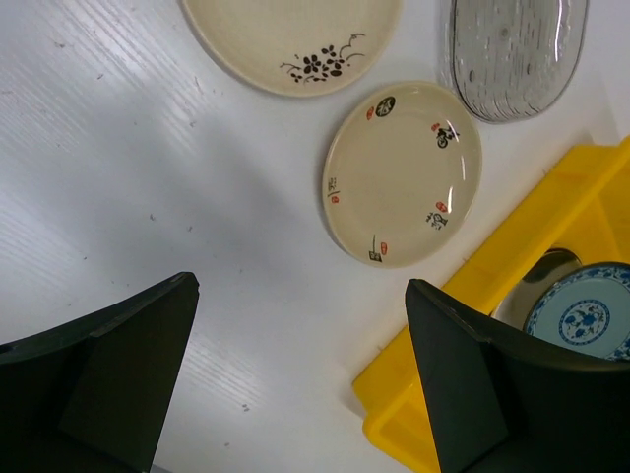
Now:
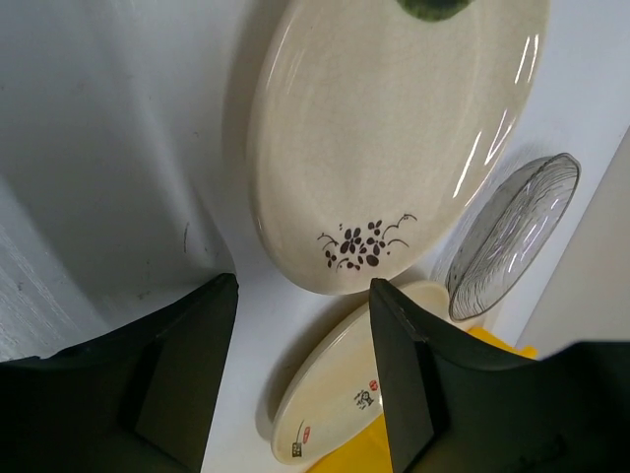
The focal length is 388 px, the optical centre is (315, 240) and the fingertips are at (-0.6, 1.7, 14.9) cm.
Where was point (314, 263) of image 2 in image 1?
[282, 81]
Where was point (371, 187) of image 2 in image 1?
[307, 23]
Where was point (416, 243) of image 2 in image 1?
[370, 51]
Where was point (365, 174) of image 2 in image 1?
[296, 16]
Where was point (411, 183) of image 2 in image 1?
[343, 11]
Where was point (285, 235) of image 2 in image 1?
[252, 68]
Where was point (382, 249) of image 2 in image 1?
[342, 64]
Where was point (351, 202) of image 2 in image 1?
[296, 37]
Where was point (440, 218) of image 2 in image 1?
[383, 26]
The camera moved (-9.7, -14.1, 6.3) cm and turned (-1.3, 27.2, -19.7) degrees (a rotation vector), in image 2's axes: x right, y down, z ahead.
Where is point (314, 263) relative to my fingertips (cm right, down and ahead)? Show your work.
In image 1: (282, 81)
Lens distortion: small
With the camera's turn undone = (282, 81) rotated by (1.3, -27.2, 19.7) degrees = (147, 12)
Parallax in y = 12 - 263 = -251 px
Pixels from centre = 12 - 240 = -228 px
Depth = (focal length * move down - pixels from centre * move ahead) / parallax = (388 * (-14.1) - (-228) * 6.3) / (-251) = (-5470.8 - (-1436.4)) / (-251) = -4034.4 / (-251) = 16.1 cm
Right of the camera = (x - centre x) * depth / focal length = (314 - 315) * 16.1 / 388 = 0.0 cm
Down from the camera = (y - centre y) * depth / focal length = (263 - 240) * 16.1 / 388 = 1.0 cm
Offset = (right, down, depth) - fingertips = (0.0, 1.0, 16.1) - (-0.6, 1.7, 14.9) = (0.6, -0.7, 1.2) cm
Between the fingers? maybe
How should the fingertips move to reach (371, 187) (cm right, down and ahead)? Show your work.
In image 1: (307, 23)
Lens distortion: small
With the camera's turn undone = (307, 23) rotated by (1.3, -27.2, 19.7) degrees = (197, -29)
Parallax in y = -29 - 187 = -216 px
Pixels from centre = -29 - 240 = -269 px
Depth = (focal length * move down - pixels from centre * move ahead) / parallax = (388 * (-14.1) - (-269) * 6.3) / (-216) = (-5470.8 - (-1694.7)) / (-216) = -3776.1 / (-216) = 17.5 cm
Right of the camera = (x - centre x) * depth / focal length = (371 - 315) * 17.5 / 388 = 2.5 cm
Down from the camera = (y - centre y) * depth / focal length = (187 - 240) * 17.5 / 388 = -2.4 cm
Offset = (right, down, depth) - fingertips = (2.5, -2.4, 17.5) - (-0.6, 1.7, 14.9) = (3.1, -4.1, 2.6) cm
Between the fingers? no
